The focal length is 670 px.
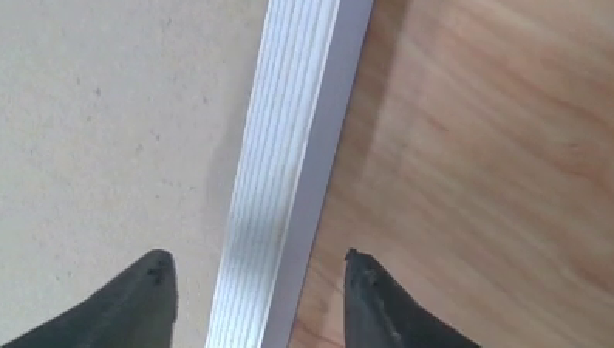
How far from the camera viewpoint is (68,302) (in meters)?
0.205

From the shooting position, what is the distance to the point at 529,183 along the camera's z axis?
0.146 meters

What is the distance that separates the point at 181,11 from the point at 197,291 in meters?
0.075

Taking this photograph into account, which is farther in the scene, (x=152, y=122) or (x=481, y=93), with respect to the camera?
(x=152, y=122)

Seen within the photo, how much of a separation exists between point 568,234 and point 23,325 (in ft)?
0.565

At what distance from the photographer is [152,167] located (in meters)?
0.177

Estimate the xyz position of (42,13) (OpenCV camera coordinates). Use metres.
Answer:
(-0.073, -0.044, 0.181)

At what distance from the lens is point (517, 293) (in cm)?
15.3

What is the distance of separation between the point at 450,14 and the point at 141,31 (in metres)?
0.077

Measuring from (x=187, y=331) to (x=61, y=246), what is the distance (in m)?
0.048

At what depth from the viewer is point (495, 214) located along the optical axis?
0.493ft

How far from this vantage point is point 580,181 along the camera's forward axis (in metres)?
0.141

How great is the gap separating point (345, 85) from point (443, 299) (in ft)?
0.185

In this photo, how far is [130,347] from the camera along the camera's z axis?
0.106m

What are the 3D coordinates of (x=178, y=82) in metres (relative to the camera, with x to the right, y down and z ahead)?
(-0.033, -0.023, 0.167)

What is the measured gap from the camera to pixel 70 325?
96 millimetres

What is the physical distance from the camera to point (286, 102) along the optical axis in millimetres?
153

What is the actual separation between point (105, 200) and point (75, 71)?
37 mm

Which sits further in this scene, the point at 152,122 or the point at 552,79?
the point at 152,122

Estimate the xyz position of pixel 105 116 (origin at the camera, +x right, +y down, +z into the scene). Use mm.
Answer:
(-55, -16, 180)
